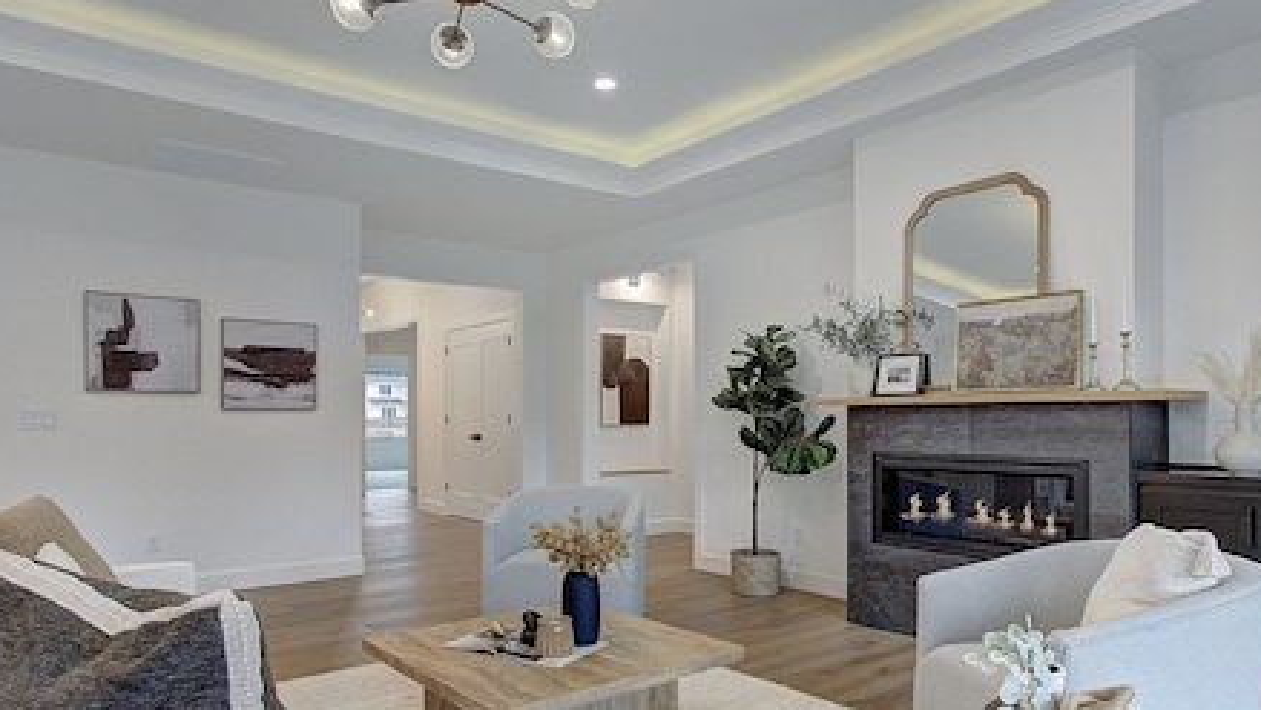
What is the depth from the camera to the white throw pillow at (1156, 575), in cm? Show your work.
Edges: (1080, 616), (1231, 567)
Actual size across the view: about 40.8 cm
Size in pixels = sqrt((1231 - 1080)^2 + (616 - 567)^2) = 159 px
Focal length: about 840 px
Depth = focal length * actual size / size in pixels = 840 * 40.8 / 159 = 215.5 cm
